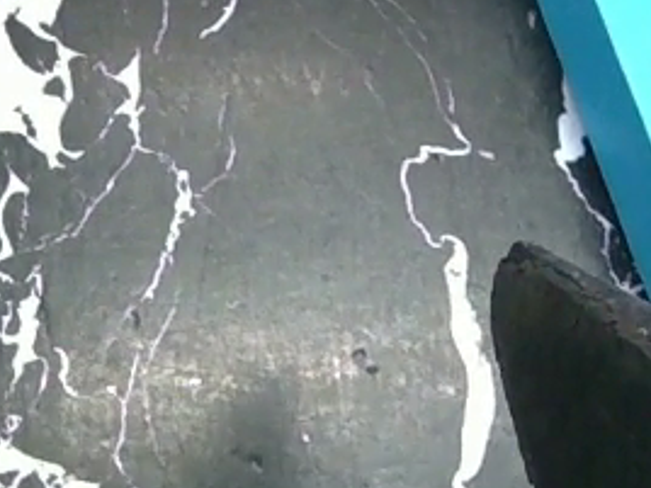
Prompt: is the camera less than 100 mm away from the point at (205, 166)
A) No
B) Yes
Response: A

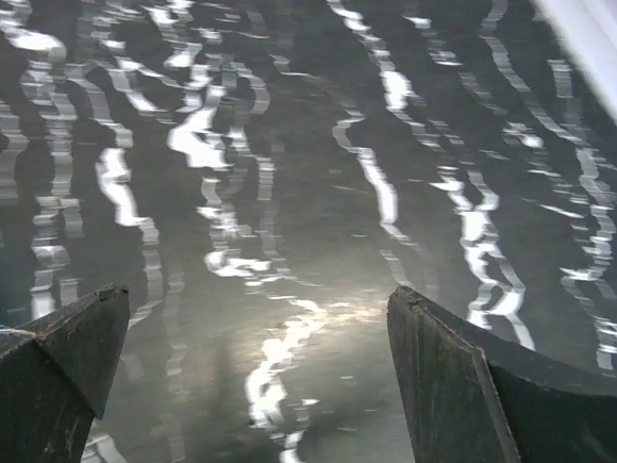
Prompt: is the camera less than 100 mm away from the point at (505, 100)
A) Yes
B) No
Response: B

